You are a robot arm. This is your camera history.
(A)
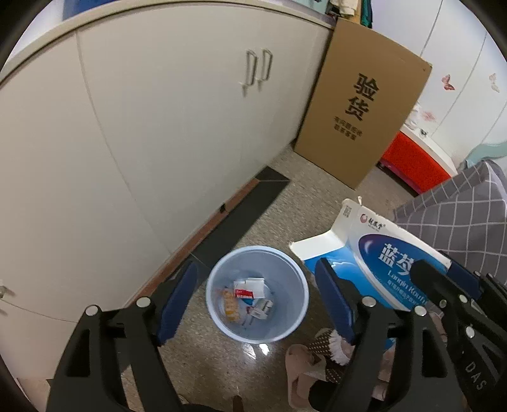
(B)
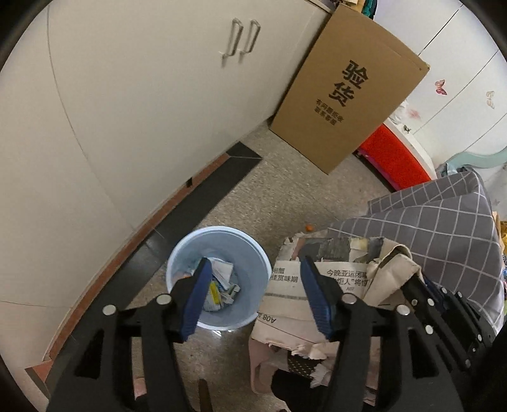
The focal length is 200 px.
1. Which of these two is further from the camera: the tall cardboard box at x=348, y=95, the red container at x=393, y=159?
the red container
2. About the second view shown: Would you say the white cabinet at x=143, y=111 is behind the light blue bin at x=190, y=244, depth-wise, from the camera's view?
no
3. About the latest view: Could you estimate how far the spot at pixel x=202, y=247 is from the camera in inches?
21.3 inches
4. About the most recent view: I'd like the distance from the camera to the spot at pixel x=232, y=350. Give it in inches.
21.9 inches
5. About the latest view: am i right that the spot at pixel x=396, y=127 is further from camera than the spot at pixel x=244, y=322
yes
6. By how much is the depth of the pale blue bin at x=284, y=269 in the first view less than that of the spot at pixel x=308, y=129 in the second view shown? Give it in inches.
15.6 inches
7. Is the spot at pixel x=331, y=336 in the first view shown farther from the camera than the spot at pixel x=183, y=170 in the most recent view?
no
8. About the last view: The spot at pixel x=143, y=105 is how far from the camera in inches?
10.6 inches
